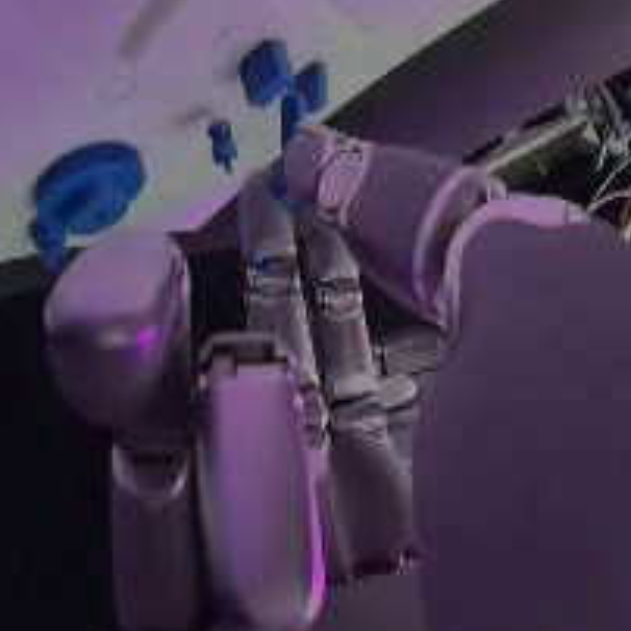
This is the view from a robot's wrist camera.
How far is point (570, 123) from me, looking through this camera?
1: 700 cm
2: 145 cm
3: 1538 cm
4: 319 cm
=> 2: 145 cm
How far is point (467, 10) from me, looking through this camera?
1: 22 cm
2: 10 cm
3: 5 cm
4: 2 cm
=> 1: 22 cm
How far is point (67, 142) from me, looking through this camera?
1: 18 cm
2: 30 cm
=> 1: 18 cm
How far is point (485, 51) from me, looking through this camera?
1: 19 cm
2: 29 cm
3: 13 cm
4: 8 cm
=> 2: 29 cm
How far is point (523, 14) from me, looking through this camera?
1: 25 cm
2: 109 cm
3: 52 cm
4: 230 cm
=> 1: 25 cm
